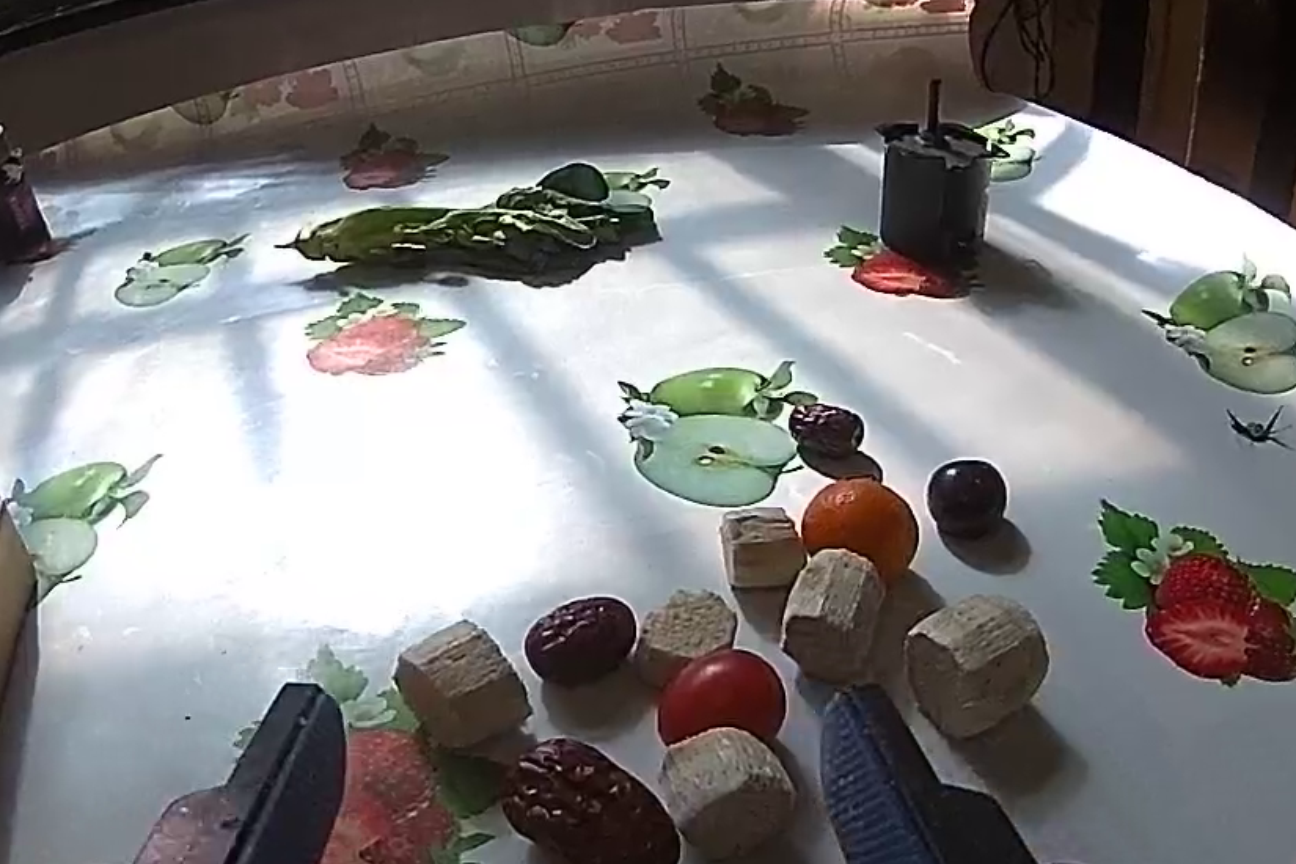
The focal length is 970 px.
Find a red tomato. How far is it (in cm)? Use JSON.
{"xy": [731, 688], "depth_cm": 22.8}
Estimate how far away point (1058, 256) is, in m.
0.468
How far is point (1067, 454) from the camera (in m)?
0.328
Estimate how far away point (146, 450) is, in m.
0.382
